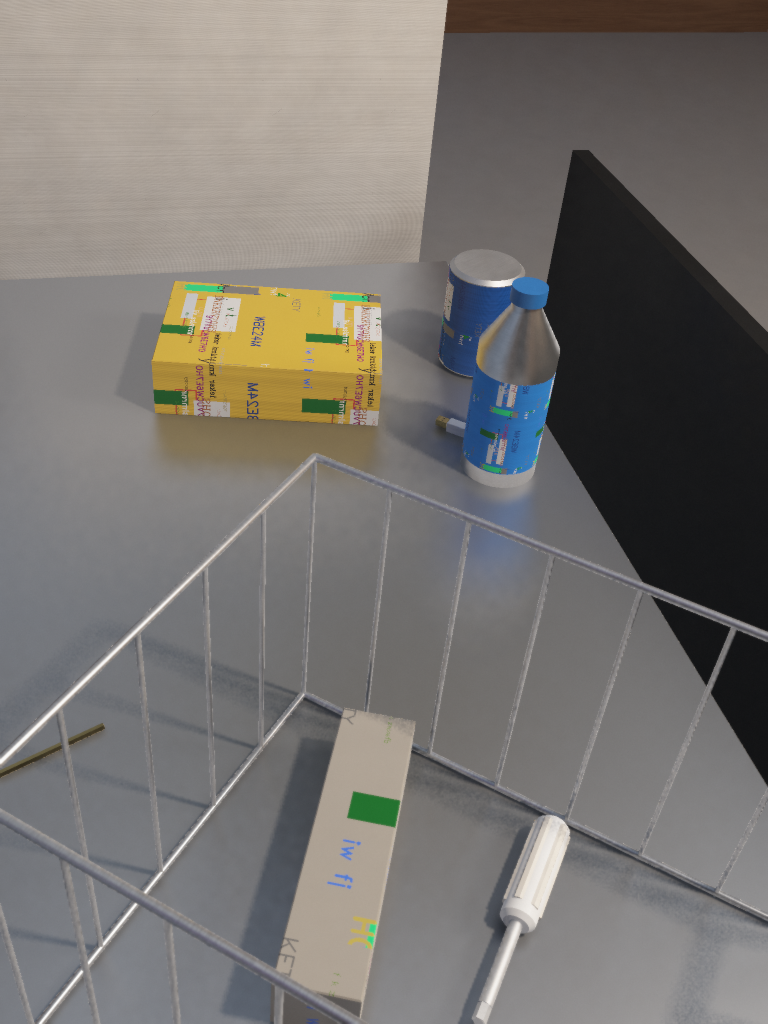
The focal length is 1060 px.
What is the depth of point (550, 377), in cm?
88.6
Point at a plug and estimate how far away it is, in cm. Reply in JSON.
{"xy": [451, 425], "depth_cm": 99.7}
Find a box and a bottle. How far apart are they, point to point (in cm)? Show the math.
Box: pixel (269, 354), depth ≈ 97.6 cm
Bottle: pixel (511, 390), depth ≈ 88.0 cm
Offset in the image plane ≈ 21.5 cm
Depth offset = 97.6 - 88.0 = 9.6 cm
Distance = √(offset in the image plane² + depth offset²) = √(21.5² + 9.6²) = 23.5 cm
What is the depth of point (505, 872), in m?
0.652
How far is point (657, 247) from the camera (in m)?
1.070
